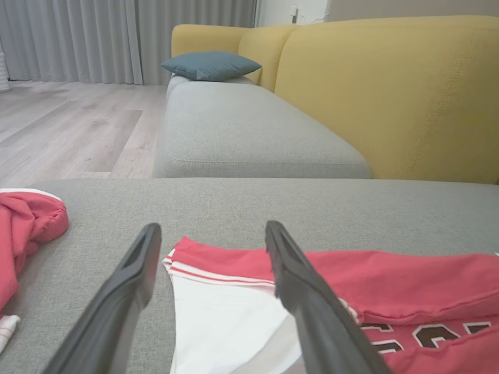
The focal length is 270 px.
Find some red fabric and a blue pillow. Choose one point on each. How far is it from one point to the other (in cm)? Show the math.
Red fabric: at (406, 292), depth: about 24.0 cm
Blue pillow: at (205, 66), depth: about 156.4 cm
Gap in the image plane: about 94.5 cm
Depth gap = 156.4 - 24.0 = 132.4 cm
Straight-line distance = sqrt(gap in the image plane^2 + depth gap^2) = sqrt(94.5^2 + 132.4^2) = 162.7 cm
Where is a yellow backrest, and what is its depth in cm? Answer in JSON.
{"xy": [425, 87], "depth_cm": 57.4}
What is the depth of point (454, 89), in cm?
53.7
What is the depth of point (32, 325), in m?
0.216
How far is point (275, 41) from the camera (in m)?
1.541
